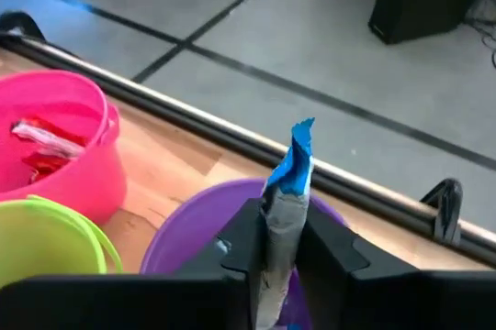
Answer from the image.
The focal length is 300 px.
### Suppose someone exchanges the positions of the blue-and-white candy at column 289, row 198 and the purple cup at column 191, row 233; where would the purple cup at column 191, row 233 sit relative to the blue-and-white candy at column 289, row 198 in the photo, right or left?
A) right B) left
A

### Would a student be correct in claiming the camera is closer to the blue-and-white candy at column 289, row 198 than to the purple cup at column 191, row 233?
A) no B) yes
B

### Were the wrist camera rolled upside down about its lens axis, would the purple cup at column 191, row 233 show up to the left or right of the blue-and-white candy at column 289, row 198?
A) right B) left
A

